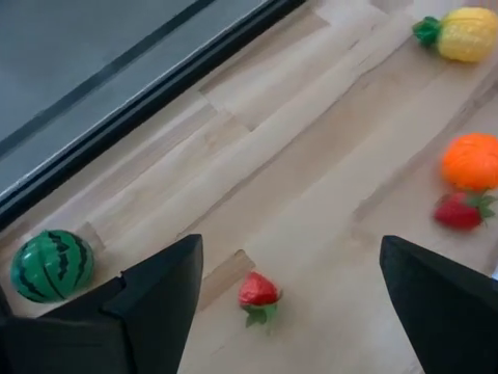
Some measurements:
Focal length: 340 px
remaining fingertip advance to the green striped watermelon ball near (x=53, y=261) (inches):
5.5
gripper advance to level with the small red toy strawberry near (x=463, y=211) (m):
0.156
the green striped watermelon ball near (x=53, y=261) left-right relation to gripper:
left
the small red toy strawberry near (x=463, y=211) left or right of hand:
right
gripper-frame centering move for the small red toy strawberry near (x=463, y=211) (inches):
right 6.1, then down 2.1
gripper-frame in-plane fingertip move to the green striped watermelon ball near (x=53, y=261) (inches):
left 7.1, then down 3.6
